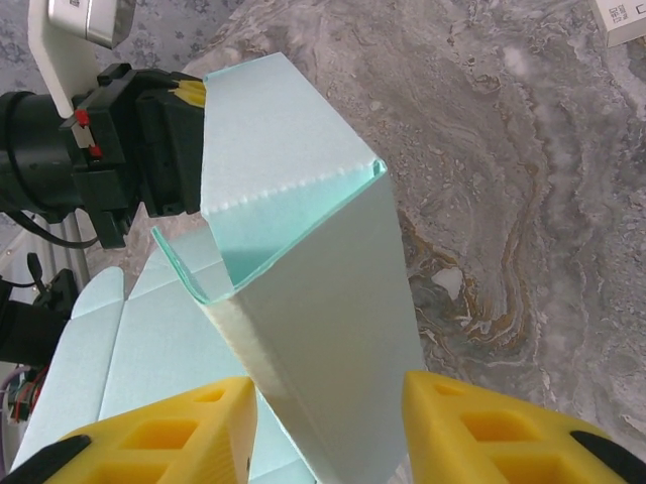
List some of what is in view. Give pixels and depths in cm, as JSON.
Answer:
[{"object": "tall upright panel", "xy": [303, 303], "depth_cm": 7.9}]

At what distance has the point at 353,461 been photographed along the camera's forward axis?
0.110 metres

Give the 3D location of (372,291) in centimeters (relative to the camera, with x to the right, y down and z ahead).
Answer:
(1.1, 1.1, 9.0)

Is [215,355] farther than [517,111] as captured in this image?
No

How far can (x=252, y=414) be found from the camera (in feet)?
0.302

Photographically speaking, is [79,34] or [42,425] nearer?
[79,34]

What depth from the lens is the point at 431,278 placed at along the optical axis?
26.2cm

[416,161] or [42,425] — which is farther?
[416,161]

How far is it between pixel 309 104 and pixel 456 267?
17.4cm

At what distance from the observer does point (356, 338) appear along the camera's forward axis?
0.302ft

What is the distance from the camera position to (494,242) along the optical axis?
25.0cm

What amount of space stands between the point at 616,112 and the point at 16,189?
33.8 cm

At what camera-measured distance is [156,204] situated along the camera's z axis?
206 mm

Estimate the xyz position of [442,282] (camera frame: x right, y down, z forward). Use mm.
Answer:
(77, 26, 257)

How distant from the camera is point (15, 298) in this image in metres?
0.568

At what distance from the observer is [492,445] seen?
0.060 meters

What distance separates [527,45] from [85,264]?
0.537 m

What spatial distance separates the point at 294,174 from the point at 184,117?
12.1 cm
